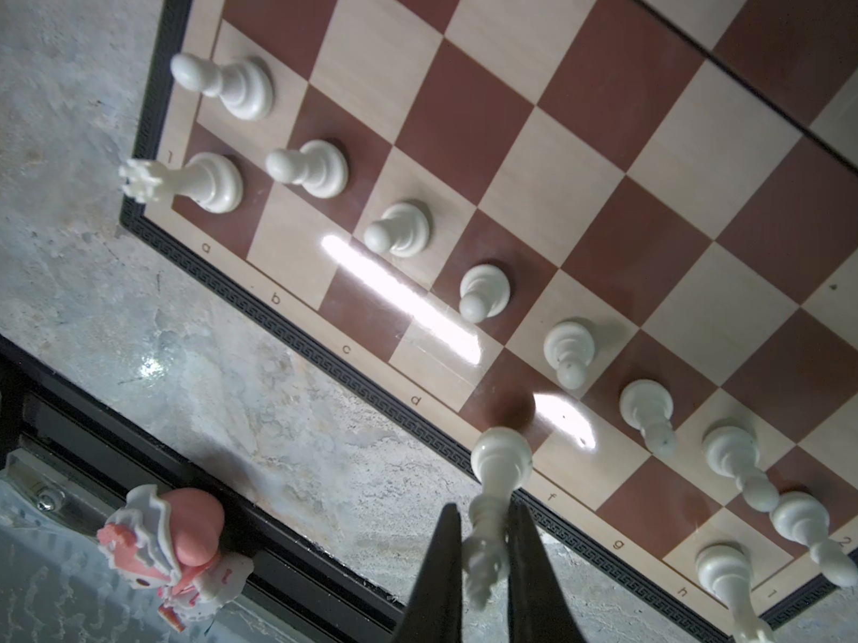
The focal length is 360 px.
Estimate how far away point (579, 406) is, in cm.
12.4
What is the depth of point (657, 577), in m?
0.139
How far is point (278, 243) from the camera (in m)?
0.127
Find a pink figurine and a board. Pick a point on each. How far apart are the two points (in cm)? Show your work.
Pink figurine: at (160, 537), depth ≈ 14.9 cm
Board: at (804, 324), depth ≈ 10.5 cm
Gap across the image ≈ 24.1 cm
Depth gap = 14.9 − 10.5 = 4.4 cm
Distance = √(gap across the image² + depth gap²) = √(24.1² + 4.4²) = 24.5 cm
